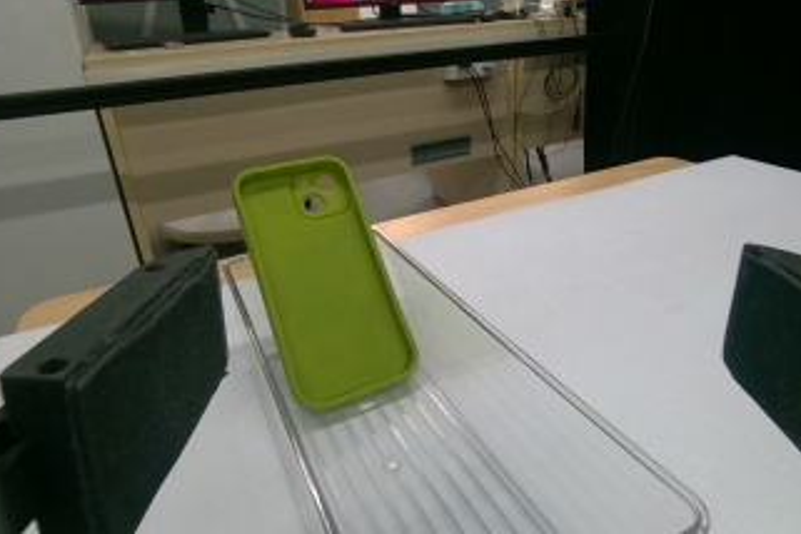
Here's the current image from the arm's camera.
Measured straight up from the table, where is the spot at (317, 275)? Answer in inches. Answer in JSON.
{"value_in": 2.4}
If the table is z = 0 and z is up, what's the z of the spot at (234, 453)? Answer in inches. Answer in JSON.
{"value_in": 0.0}
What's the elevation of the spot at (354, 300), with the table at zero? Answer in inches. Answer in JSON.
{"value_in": 1.9}
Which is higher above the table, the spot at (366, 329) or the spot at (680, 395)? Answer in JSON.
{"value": "spot at (366, 329)"}
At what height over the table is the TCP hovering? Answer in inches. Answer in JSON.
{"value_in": 6.4}
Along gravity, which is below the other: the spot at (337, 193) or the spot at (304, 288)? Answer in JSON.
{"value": "spot at (304, 288)"}
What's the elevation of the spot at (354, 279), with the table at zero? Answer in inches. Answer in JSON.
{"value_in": 2.2}
